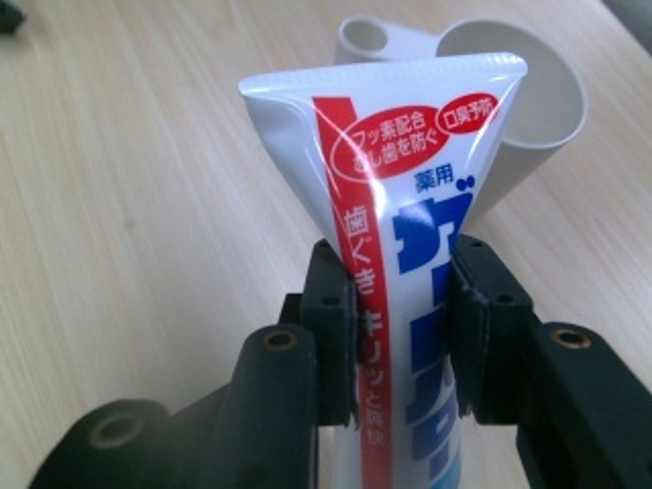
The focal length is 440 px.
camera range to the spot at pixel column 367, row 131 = 7.9 cm.
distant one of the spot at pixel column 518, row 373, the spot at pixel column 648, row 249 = The spot at pixel column 648, row 249.
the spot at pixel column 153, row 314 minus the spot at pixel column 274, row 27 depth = -9.2 cm.
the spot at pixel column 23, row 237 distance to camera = 23.1 cm.
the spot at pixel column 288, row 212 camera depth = 25.7 cm.
